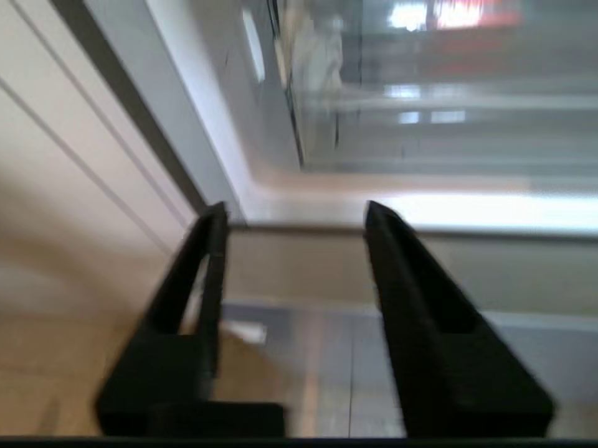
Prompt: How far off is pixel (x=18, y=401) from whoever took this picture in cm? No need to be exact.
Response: 108 cm

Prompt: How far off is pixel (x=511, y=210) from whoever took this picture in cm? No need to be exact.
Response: 31 cm

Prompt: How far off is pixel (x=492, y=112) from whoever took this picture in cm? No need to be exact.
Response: 29 cm

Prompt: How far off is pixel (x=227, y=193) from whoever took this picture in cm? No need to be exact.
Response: 32 cm

